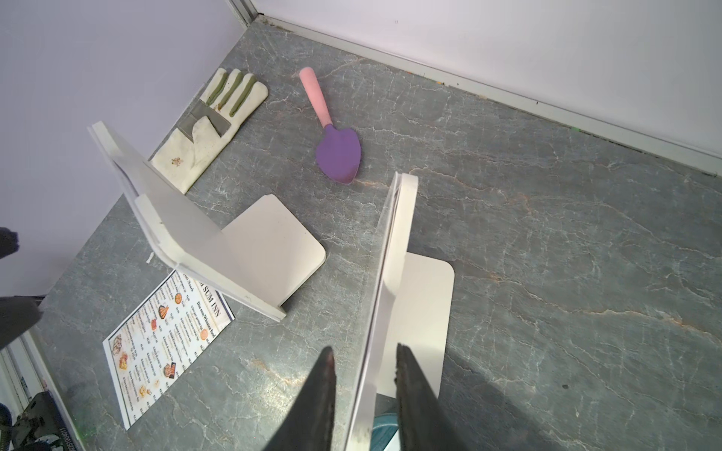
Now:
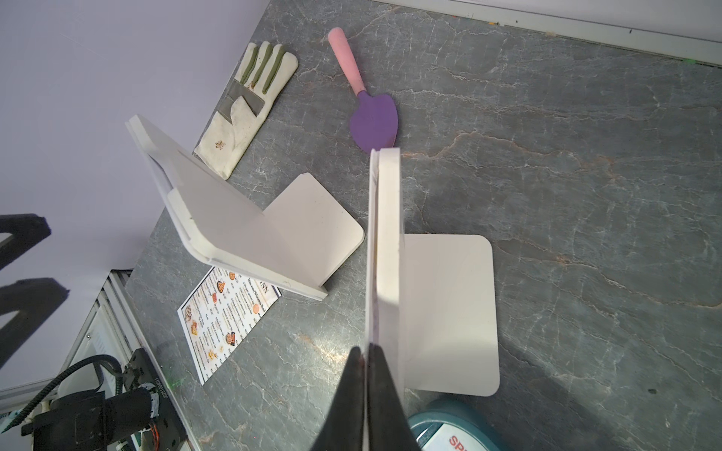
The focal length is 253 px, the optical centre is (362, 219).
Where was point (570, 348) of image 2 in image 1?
[504, 354]
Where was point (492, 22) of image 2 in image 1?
[439, 82]
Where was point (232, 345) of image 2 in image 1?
[172, 378]
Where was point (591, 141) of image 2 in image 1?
[513, 181]
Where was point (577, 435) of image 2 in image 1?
[512, 434]
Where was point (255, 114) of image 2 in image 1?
[220, 135]
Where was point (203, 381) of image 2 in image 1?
[129, 425]
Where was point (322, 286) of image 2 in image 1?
[280, 307]
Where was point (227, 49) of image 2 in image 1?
[194, 70]
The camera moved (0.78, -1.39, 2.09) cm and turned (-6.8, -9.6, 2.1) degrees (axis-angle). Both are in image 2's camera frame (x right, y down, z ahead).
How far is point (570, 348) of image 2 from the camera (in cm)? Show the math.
In image 1: (504, 354)
Lens distortion: small, but non-square pixels can throw off triangulation
Estimated depth ≈ 23.5 cm
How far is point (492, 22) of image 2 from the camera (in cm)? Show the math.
In image 1: (439, 82)
Lens distortion: small, but non-square pixels can throw off triangulation
Estimated depth ≈ 31.9 cm
